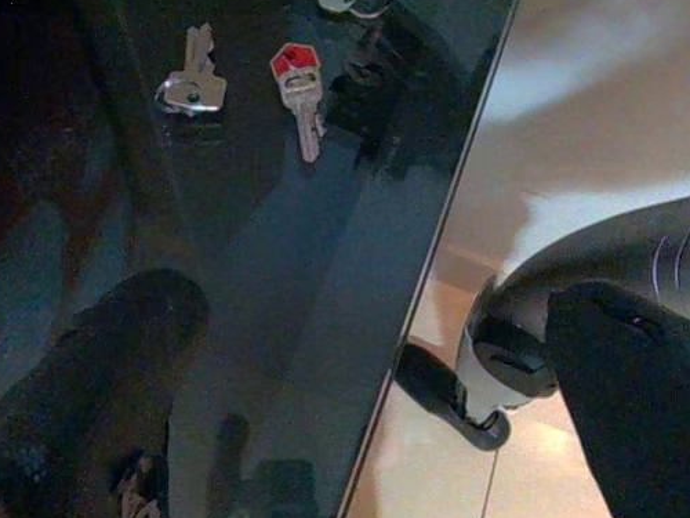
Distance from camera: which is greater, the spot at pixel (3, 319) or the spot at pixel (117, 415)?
The spot at pixel (3, 319), it's more distant.

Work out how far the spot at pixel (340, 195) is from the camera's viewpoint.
Around 24.9 centimetres.

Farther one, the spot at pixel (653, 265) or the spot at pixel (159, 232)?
It would be the spot at pixel (653, 265).

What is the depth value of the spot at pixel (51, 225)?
Depth: 22.4 centimetres.

